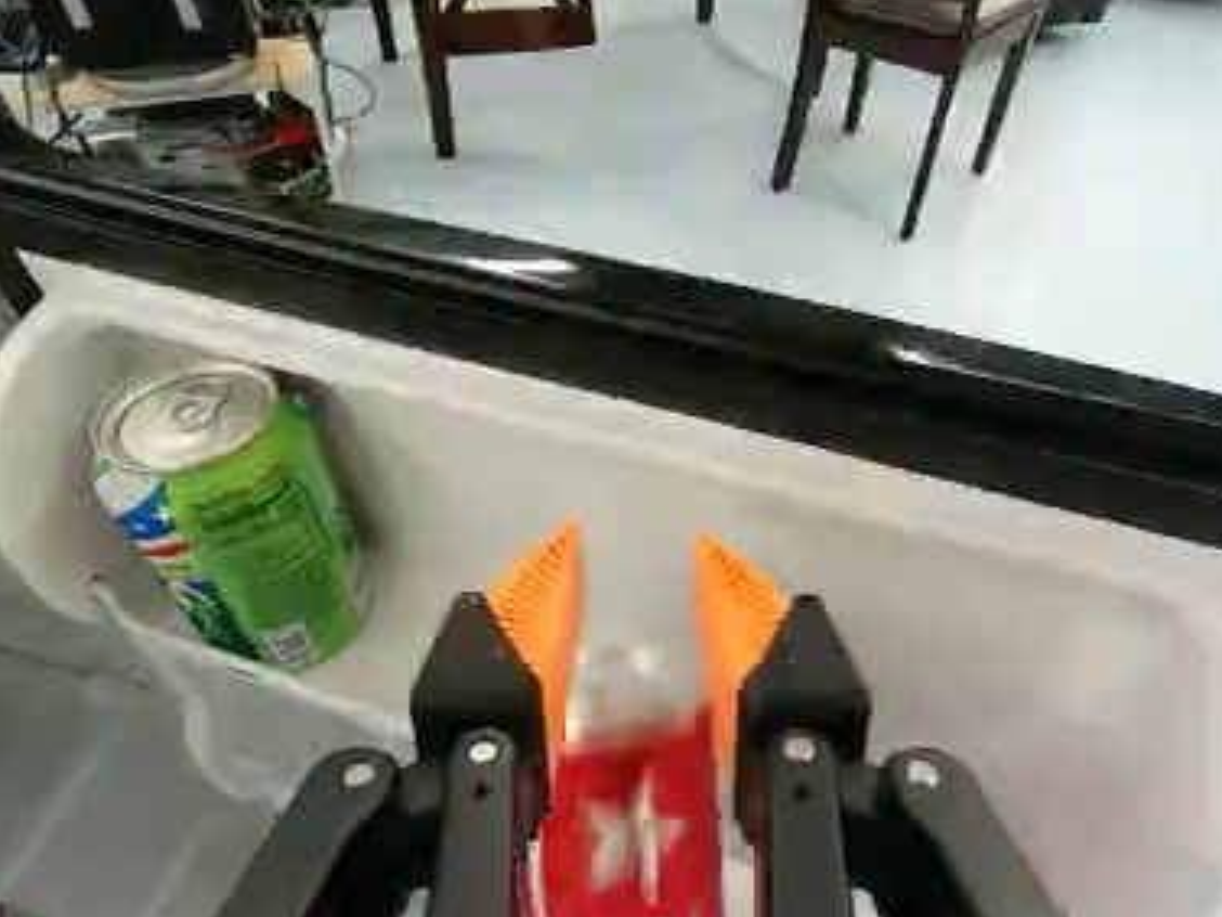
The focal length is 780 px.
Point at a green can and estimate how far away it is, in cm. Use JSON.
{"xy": [232, 443], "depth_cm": 25.0}
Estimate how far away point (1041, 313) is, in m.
1.60
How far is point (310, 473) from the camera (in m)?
0.27
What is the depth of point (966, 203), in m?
1.92
